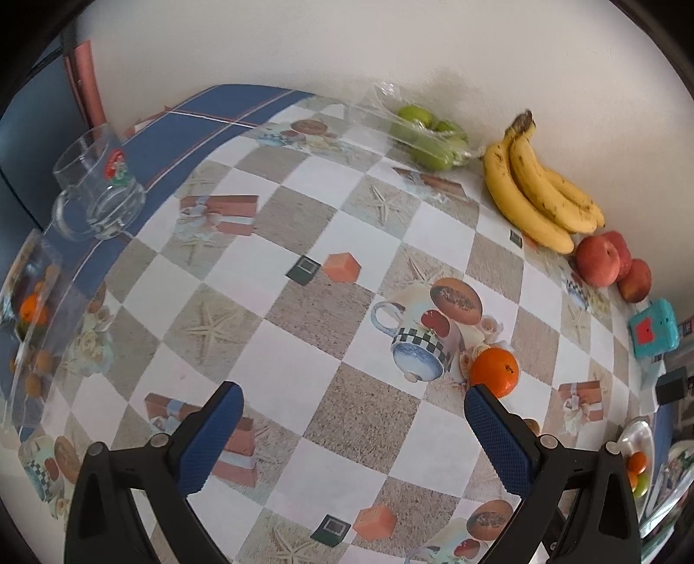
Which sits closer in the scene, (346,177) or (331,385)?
(331,385)

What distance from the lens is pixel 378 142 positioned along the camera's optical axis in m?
0.30

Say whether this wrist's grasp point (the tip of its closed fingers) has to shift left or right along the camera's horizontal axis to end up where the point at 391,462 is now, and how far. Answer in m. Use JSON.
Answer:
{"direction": "right", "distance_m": 0.028}

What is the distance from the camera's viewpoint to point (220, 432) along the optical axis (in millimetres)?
81

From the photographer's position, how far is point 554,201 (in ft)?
0.75

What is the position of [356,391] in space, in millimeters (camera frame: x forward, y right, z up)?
(181, 4, -61)

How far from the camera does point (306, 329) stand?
0.19 metres

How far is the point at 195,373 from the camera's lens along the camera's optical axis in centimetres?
16.8

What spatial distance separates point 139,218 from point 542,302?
448 millimetres

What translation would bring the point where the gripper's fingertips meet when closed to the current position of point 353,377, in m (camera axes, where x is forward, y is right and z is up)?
(0.054, 0.002, -0.016)

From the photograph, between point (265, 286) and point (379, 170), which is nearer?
point (265, 286)

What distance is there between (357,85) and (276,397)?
450 mm

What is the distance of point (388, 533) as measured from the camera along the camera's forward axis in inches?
5.43

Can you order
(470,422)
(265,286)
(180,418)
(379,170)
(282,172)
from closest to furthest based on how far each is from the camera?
1. (470,422)
2. (180,418)
3. (265,286)
4. (282,172)
5. (379,170)

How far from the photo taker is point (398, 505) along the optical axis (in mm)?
149

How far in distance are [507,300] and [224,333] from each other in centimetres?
25.2

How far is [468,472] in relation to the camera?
0.16 meters

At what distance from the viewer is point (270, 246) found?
0.22 metres

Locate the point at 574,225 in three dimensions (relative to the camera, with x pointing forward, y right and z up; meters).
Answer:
(0.232, 0.276, 0.099)

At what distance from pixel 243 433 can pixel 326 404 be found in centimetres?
6.3

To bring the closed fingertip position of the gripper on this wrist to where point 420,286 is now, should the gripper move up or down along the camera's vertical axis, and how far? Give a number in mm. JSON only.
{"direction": "up", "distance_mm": 51}

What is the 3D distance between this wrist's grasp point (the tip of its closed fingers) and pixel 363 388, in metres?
0.06

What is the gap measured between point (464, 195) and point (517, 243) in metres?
0.09

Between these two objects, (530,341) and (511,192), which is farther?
(511,192)

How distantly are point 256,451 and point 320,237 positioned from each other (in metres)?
0.18

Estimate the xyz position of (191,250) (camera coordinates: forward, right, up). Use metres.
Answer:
(0.206, -0.145, 0.050)

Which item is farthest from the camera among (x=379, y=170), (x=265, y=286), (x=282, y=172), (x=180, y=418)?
(x=379, y=170)
